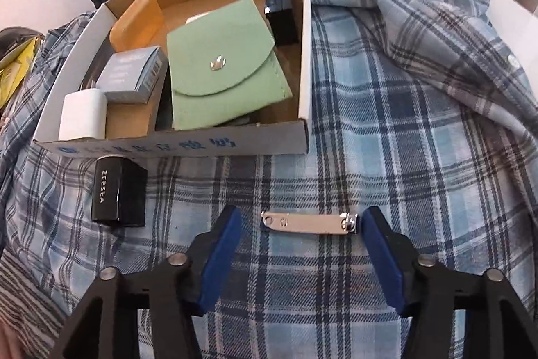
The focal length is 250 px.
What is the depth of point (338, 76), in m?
0.163
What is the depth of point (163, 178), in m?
0.145
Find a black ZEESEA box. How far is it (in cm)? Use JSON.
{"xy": [118, 197], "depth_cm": 11.6}
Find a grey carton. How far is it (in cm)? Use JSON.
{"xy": [132, 74], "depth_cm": 16.1}
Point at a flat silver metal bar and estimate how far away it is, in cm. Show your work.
Position in the image: (309, 223)
Edge pixels: (263, 222), (355, 224)
Size in pixels = sqrt((355 - 263)**2 + (224 - 222)**2) = 92 px
Real size ~ 4.8 cm
Distance = focal length * real size / size in pixels = 250 * 4.8 / 92 = 13.0 cm
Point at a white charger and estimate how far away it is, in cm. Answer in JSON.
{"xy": [83, 115], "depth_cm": 13.9}
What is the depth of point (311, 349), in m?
0.097
